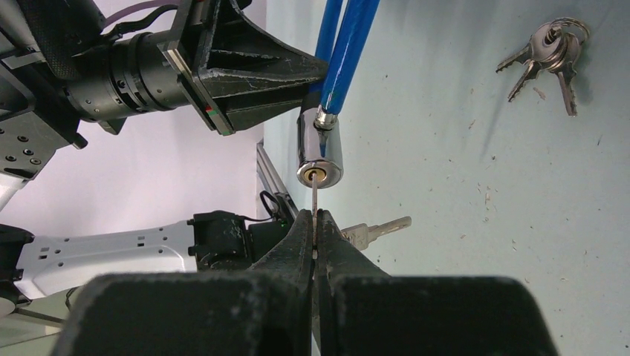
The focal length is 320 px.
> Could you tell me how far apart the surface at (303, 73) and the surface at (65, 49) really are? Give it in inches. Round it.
6
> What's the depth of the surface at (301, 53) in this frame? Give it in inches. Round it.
9
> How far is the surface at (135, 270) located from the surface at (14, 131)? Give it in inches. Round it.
10
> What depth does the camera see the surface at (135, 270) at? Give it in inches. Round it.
16
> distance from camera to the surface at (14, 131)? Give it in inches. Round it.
9
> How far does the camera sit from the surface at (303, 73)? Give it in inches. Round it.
8
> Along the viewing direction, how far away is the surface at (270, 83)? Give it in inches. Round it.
8
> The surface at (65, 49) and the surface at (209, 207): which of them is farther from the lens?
surface at (209, 207)
